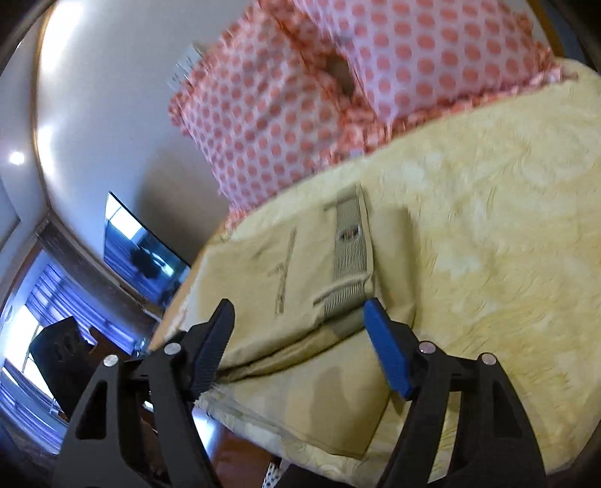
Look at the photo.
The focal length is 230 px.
[request] Which one is closer to the lens, the surface at (x=467, y=354) or the surface at (x=369, y=223), in this image?
[reply] The surface at (x=467, y=354) sits closer.
[request] What is the distance between the camera and the surface at (x=129, y=253)?
[reply] 114.9 centimeters or so.
[request] whats closer to the camera the surface at (x=157, y=211) or the surface at (x=271, y=375)
[reply] The surface at (x=271, y=375).
[request] depth from camera for the surface at (x=168, y=206)
[reply] Around 97.5 centimeters.
[request] Depth estimate for the surface at (x=478, y=136), please.
[reply] About 19.0 centimeters.
